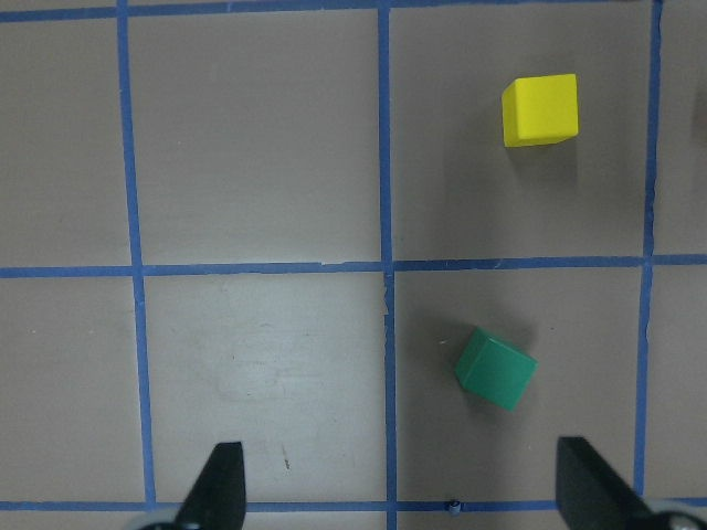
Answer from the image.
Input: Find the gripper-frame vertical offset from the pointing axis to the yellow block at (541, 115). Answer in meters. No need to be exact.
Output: 0.15 m up.
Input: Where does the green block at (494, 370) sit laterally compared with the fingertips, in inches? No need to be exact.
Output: 4 in to the right.
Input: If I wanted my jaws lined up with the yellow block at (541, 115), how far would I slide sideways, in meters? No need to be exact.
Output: 0.14 m to the right.
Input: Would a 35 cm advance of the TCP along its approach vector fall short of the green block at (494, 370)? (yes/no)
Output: No.
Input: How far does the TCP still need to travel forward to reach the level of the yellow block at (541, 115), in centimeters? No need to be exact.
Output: 27 cm.
